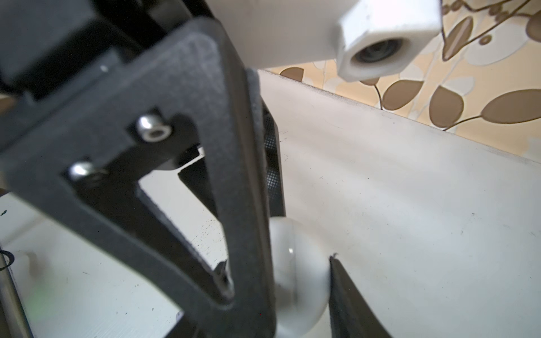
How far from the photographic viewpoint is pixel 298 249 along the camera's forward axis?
0.273 feet

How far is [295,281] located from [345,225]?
25.4 centimetres

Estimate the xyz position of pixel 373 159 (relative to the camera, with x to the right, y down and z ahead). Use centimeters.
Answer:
(20.6, -0.8, 40.5)

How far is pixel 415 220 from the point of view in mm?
314

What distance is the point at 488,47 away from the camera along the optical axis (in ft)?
1.259

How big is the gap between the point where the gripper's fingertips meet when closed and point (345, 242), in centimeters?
23.0

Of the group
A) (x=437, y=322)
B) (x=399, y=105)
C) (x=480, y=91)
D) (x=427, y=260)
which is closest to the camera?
(x=437, y=322)

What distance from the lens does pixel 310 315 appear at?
8.0 cm

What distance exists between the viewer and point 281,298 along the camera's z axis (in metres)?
0.080

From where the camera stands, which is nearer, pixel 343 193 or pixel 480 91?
pixel 343 193

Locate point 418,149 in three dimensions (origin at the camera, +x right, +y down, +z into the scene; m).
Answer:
(0.319, -0.030, 0.429)

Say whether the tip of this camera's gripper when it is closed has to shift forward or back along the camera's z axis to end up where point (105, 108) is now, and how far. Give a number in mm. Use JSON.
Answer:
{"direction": "back", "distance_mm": 51}

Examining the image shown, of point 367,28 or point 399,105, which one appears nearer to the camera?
point 367,28

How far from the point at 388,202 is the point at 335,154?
0.441 feet

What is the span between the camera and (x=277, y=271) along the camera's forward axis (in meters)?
0.080

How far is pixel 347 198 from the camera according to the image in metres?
0.341

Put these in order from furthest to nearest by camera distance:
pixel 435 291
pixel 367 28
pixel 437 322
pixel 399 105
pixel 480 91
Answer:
pixel 399 105
pixel 480 91
pixel 435 291
pixel 437 322
pixel 367 28

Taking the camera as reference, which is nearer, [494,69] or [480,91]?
[494,69]

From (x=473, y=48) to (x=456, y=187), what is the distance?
0.919 feet

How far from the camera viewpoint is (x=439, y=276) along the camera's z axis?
0.855 ft

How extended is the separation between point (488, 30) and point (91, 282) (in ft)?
2.561

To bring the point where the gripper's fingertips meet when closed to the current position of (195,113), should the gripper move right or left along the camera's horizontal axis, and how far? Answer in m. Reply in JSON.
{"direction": "left", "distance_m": 0.018}

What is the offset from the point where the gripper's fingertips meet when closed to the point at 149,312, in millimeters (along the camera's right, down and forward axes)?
(-154, 119, 136)

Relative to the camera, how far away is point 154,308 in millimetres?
233

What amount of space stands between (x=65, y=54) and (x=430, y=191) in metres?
0.461

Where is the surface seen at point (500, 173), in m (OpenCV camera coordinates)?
(0.454, 0.019, 0.386)
